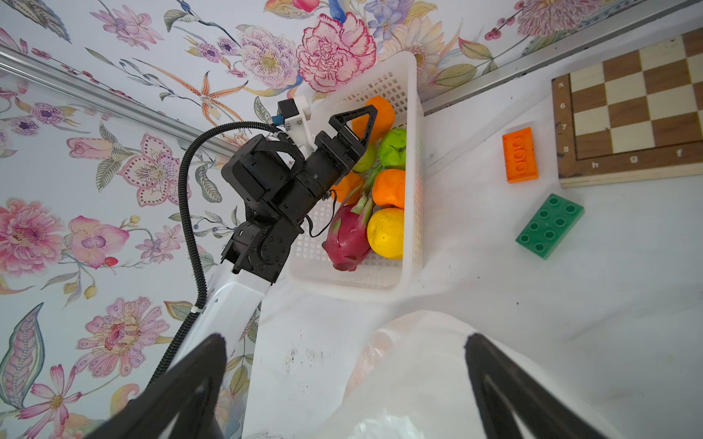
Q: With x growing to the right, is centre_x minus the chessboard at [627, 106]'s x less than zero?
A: yes
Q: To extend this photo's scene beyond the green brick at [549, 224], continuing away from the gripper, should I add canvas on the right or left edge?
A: right
